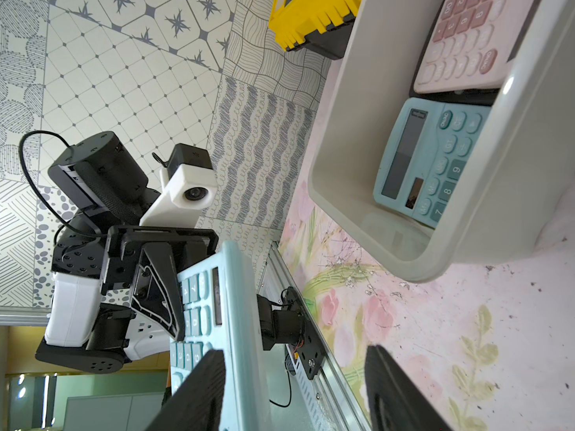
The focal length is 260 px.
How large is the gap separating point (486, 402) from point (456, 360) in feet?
0.13

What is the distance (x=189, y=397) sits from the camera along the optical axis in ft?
0.23

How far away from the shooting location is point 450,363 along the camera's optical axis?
0.28 metres

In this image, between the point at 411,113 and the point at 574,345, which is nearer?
the point at 574,345

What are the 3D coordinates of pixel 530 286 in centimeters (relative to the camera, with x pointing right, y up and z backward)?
(21.7, -5.9, -23.2)

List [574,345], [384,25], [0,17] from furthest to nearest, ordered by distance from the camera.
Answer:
[0,17]
[384,25]
[574,345]

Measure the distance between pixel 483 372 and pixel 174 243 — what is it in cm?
32.2

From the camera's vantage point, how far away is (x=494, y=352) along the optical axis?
0.25 metres

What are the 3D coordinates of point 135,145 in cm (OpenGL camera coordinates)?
(-36.9, 15.8, -64.4)

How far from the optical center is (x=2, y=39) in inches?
20.12

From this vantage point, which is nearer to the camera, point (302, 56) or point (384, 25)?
point (384, 25)

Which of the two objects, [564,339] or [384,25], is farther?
[384,25]

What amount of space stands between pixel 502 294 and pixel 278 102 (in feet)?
2.06

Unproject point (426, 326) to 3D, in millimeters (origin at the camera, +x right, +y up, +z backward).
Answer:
(168, -126, -318)

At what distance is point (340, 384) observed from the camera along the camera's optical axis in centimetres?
44.5

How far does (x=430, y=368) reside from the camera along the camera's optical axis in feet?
1.00

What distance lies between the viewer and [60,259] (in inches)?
12.41

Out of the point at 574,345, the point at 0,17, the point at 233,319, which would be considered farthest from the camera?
the point at 0,17

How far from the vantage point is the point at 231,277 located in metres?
0.13

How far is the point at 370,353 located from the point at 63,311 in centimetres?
45.4

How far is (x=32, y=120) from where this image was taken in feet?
1.86

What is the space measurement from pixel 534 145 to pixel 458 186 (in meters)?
0.07

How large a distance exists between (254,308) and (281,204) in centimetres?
69.4
